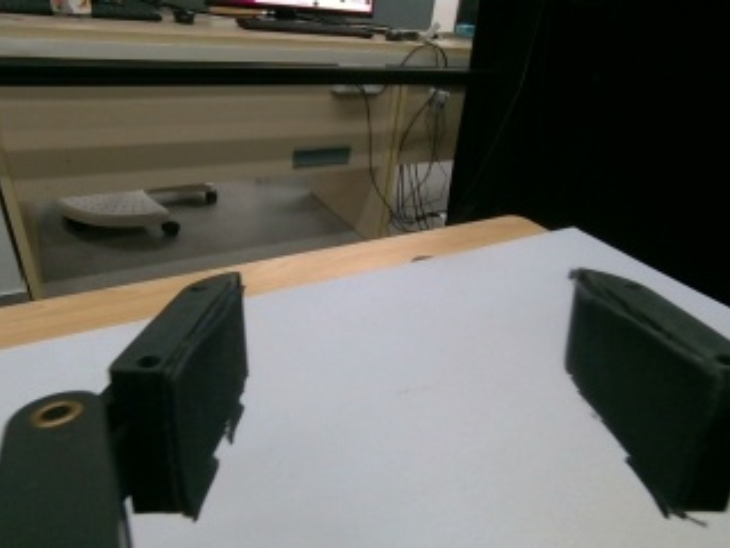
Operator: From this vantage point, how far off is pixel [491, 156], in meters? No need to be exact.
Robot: 1.56 m.
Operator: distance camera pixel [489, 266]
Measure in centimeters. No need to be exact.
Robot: 60 cm.
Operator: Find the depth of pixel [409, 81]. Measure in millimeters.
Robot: 1336 mm.
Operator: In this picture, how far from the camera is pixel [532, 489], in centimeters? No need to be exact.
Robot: 33 cm.
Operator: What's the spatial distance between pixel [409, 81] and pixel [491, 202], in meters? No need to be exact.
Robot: 0.48 m.
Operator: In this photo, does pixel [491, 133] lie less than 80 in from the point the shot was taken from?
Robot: Yes.
